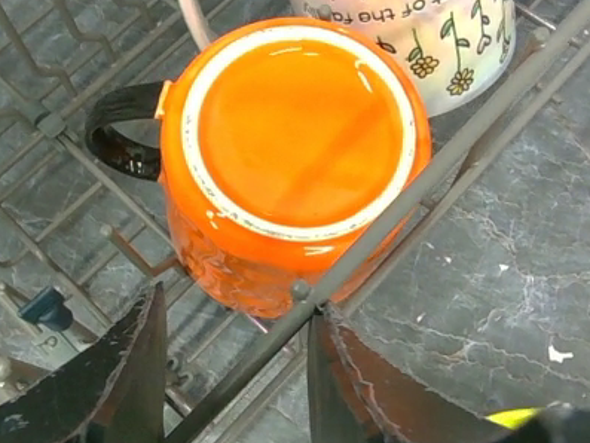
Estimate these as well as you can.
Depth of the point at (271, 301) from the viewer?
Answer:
8.4 in
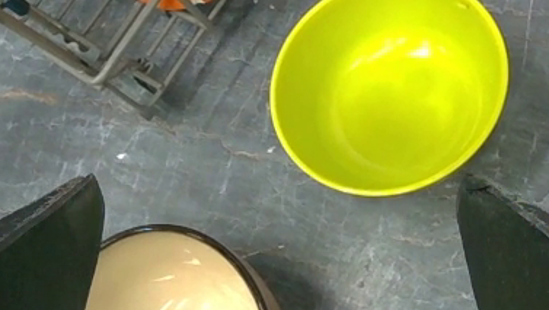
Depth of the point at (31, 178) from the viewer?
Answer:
17.1 in
